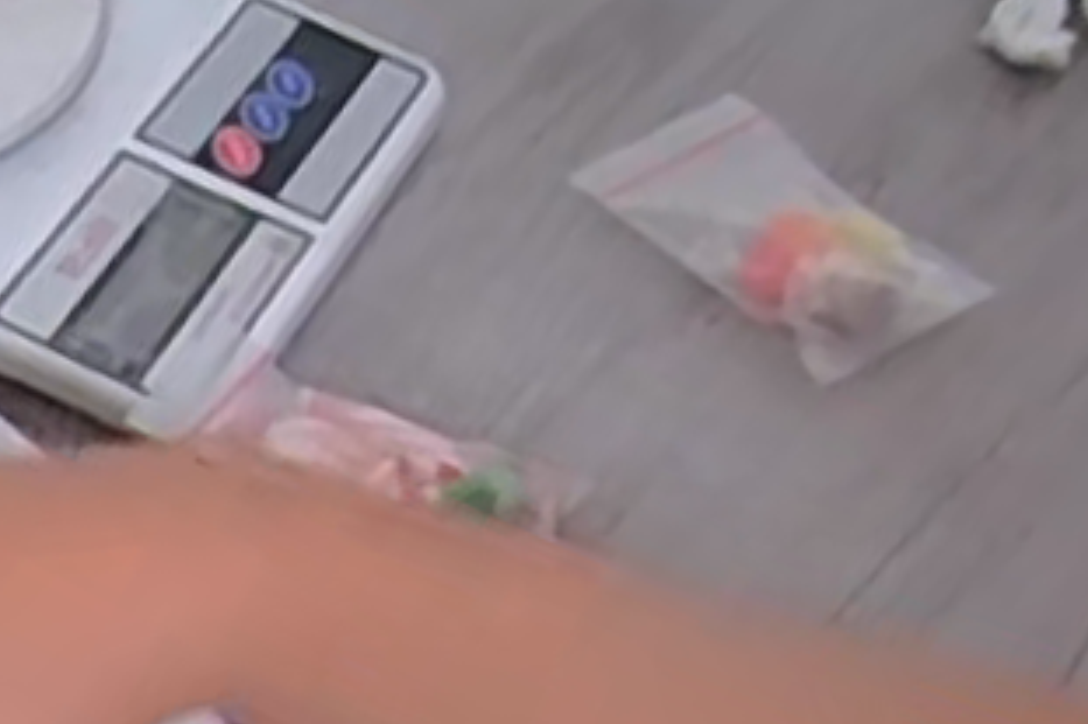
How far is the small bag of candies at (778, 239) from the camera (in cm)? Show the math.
Endpoints: (573, 183), (985, 297)
True span ≈ 10.8 cm
Span in the image = √((985 − 573)² + (297 − 183)²) = 427 px
Focal length ≈ 2070 px
Distance from the camera = focal length × true span ÷ span in the image = 2070 × 10.8 ÷ 427 = 52.4 cm
